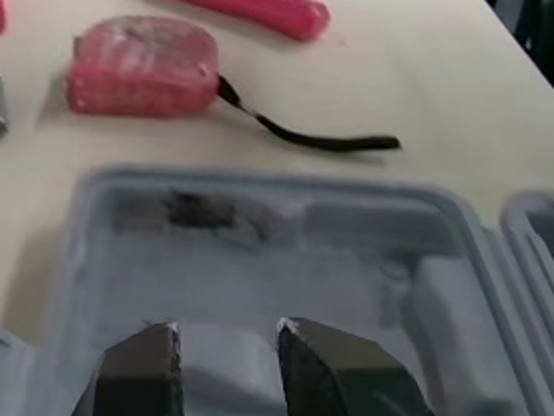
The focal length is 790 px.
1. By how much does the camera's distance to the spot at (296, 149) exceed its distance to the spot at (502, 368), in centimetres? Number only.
9.8
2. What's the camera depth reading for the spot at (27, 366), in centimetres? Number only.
16.5
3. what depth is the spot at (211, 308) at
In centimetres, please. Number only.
21.2
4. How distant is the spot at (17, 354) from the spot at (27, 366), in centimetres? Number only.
0.4
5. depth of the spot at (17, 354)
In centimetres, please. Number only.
16.7
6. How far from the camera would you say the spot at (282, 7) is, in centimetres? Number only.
36.8
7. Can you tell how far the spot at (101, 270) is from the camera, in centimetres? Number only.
21.3
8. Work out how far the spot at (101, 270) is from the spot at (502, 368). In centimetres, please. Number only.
10.5
